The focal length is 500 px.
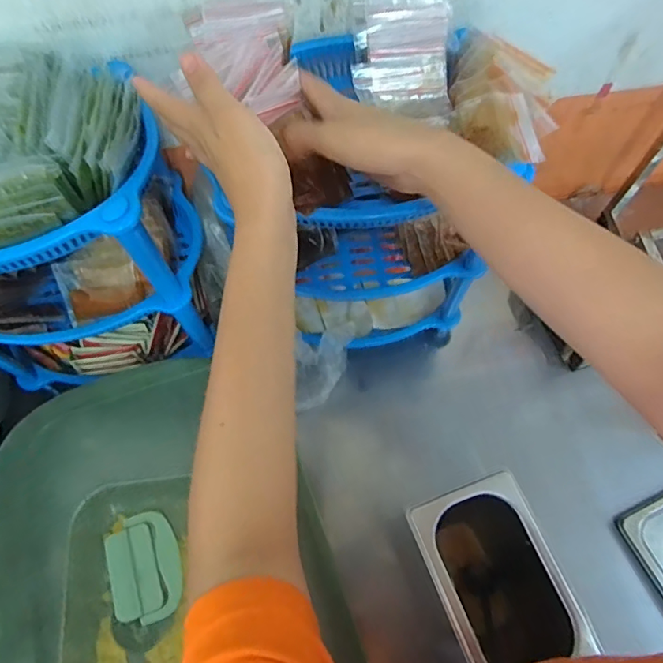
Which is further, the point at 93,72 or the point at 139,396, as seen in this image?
the point at 139,396

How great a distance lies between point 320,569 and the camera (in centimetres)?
50.4

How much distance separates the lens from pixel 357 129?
350 millimetres

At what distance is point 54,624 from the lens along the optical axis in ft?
1.67

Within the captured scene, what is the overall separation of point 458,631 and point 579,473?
275 mm

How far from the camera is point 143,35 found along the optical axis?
45.8cm

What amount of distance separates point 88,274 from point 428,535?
16.88 inches

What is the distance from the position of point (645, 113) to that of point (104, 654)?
900 mm

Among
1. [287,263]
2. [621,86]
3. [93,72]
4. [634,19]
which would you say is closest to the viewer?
[287,263]

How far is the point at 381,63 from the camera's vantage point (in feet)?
1.40

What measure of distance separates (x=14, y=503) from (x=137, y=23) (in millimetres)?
474

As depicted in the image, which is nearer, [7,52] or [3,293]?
[7,52]

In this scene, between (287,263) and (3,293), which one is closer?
(287,263)

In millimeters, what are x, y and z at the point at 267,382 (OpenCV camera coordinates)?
(-41, 33, 324)

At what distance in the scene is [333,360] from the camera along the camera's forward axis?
604 millimetres

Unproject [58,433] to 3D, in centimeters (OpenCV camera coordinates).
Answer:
(-30.1, 11.3, 55.4)

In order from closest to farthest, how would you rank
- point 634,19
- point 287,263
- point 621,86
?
point 287,263 < point 634,19 < point 621,86

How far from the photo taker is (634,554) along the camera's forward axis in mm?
566

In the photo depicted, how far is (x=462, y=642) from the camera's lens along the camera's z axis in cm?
42.2

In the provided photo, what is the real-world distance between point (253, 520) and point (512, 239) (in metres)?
0.24

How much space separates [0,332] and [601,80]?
70.6 centimetres

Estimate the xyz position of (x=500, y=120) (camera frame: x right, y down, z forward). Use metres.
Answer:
(0.139, -0.173, 0.412)

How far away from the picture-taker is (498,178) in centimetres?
31.7
